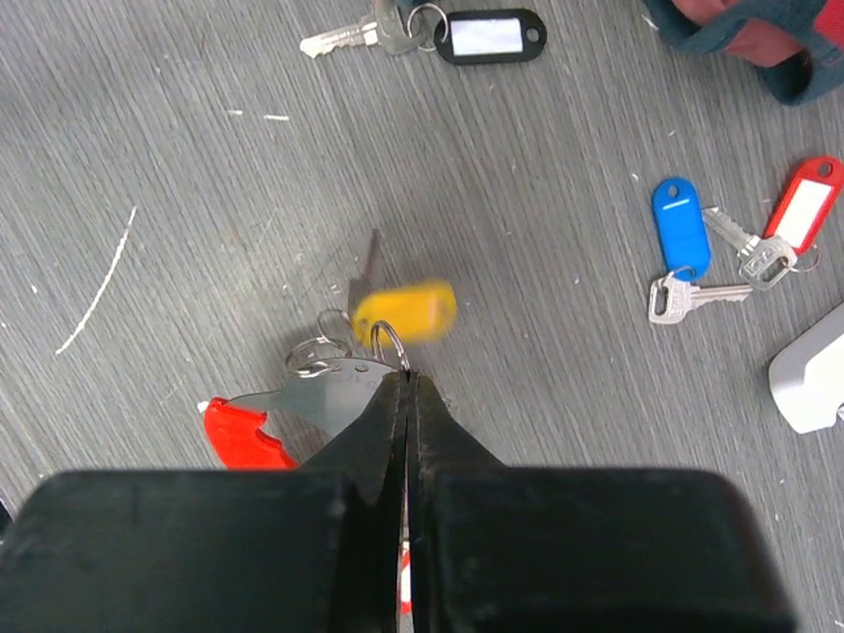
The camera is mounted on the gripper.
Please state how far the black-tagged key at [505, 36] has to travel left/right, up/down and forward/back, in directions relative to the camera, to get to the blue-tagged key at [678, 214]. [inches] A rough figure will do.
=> right: 3in; down: 3in; forward: 1in
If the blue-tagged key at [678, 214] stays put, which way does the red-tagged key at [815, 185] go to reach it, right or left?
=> left
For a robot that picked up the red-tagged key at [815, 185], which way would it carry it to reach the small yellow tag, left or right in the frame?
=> left
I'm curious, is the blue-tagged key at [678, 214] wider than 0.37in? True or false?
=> true
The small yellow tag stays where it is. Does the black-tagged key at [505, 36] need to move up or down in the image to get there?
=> down
